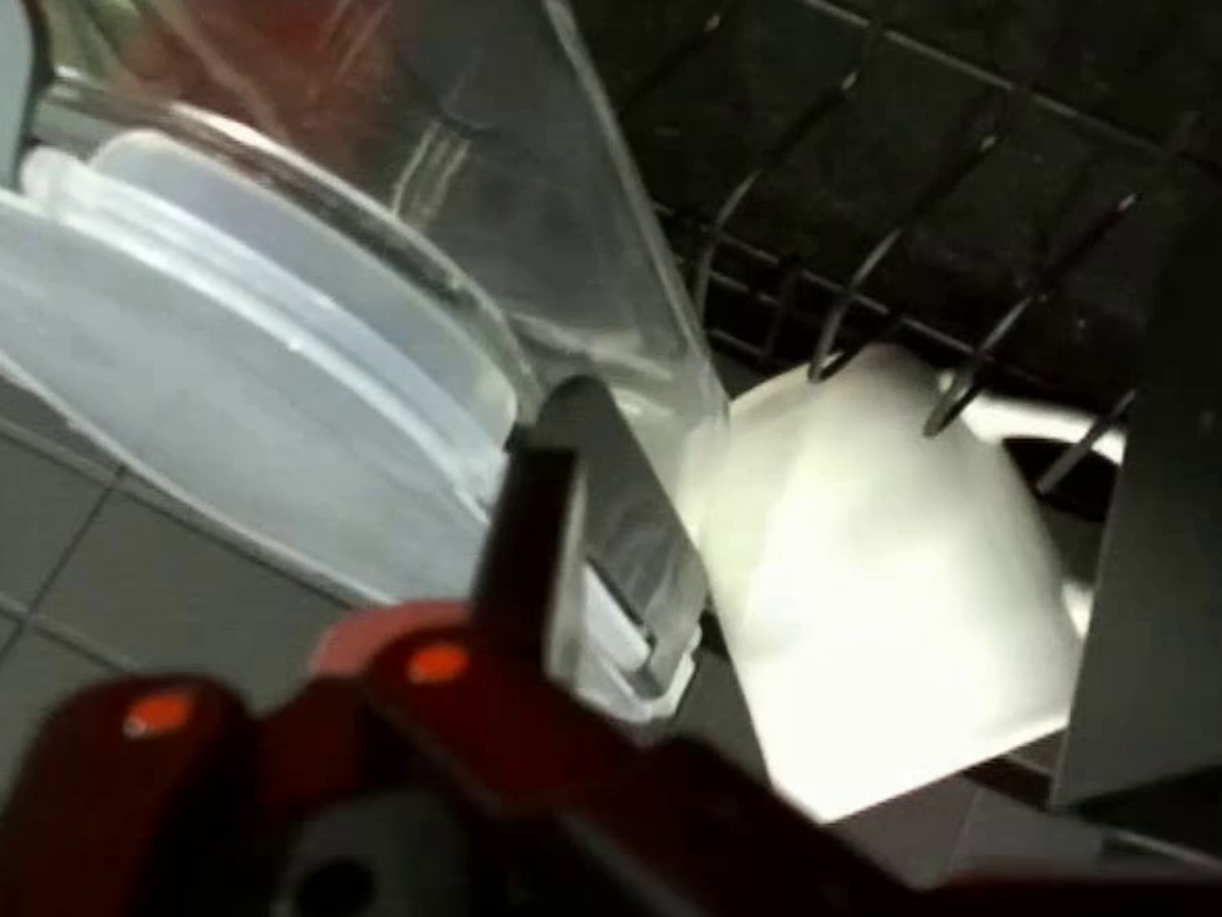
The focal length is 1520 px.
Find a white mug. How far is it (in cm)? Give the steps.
Position in the image: (898, 606)
Edge pixels: (854, 361), (980, 759)
Span in pixels = √((980 − 854)² + (759 − 361)²) = 417 px
Real span ≈ 9.4 cm
Depth = focal length × real span ÷ span in pixels = 1520 × 9.4 ÷ 417 = 34.3 cm
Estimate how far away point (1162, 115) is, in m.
0.277
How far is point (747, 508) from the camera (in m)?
0.354
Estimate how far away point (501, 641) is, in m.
0.119
